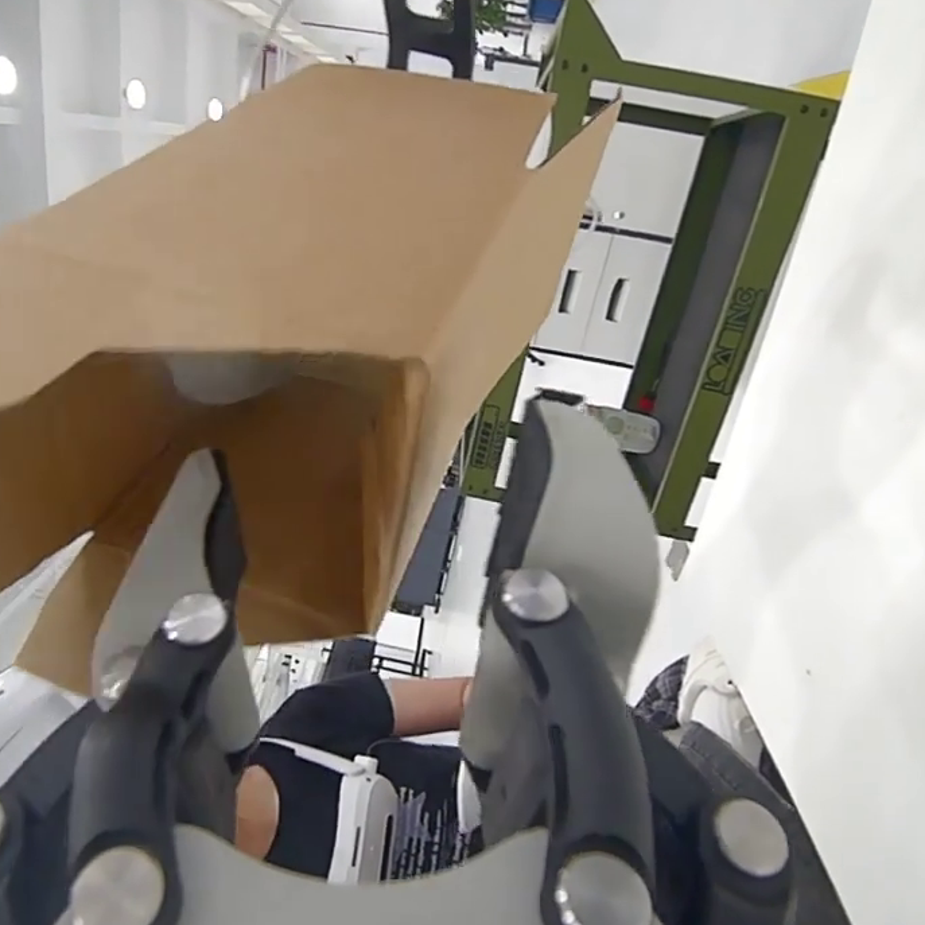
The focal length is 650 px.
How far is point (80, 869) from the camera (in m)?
0.06
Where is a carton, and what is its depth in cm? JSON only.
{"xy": [365, 236], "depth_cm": 12.0}
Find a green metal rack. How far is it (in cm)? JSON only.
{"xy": [761, 156], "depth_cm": 87.9}
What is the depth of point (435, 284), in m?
0.11
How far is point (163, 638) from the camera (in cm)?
8.6
